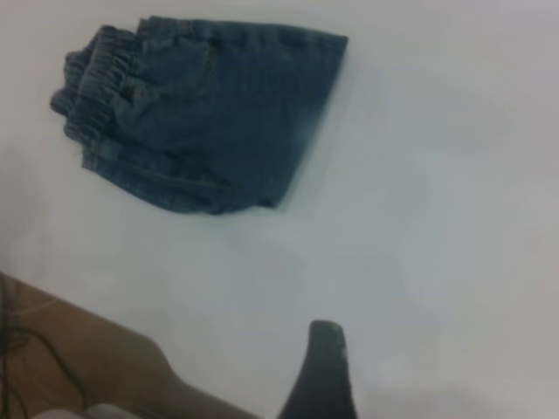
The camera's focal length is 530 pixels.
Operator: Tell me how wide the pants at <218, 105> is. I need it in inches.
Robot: About 8.6in.
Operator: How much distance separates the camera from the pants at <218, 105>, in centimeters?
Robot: About 57.3cm.
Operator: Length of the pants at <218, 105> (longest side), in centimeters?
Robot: About 30.7cm.
